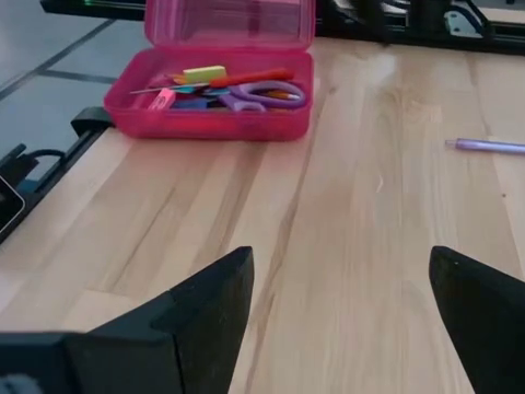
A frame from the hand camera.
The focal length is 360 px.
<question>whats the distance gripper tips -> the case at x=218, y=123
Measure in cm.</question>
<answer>About 28.6 cm from the case at x=218, y=123.</answer>
